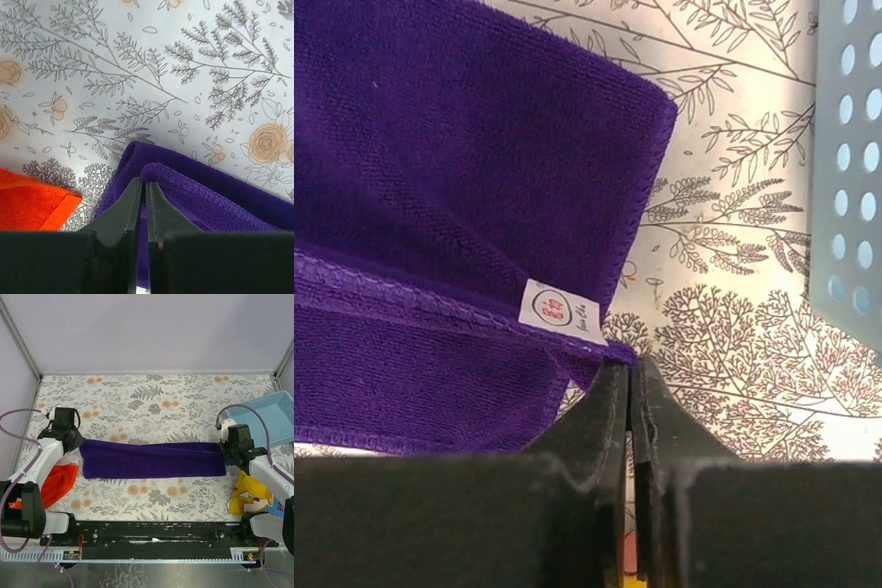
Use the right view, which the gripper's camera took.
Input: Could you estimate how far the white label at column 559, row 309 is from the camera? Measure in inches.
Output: 6.3 inches
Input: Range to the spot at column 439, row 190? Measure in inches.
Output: 6.8 inches
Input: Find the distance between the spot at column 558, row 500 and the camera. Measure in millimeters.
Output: 37 millimeters
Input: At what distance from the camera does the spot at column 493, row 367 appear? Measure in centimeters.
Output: 18.7 centimeters
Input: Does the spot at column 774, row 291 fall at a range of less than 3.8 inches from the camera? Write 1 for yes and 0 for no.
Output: 0
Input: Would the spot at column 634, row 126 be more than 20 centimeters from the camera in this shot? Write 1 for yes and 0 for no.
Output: 0
